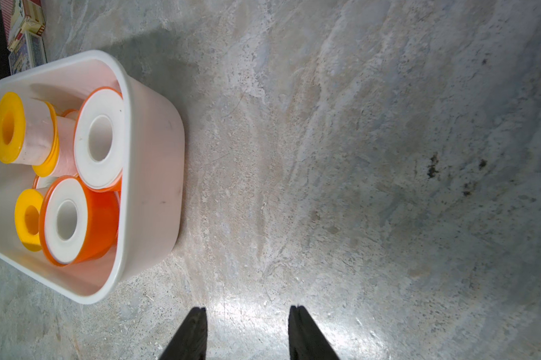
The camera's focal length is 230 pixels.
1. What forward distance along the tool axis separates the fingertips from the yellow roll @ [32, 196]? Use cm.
13.4 centimetres
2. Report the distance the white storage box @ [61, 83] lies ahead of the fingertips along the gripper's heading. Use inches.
6.2 inches
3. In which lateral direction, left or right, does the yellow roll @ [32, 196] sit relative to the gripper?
Left
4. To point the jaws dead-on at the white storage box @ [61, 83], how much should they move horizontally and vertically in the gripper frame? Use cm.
16.3 centimetres to the left, 7.7 centimetres up
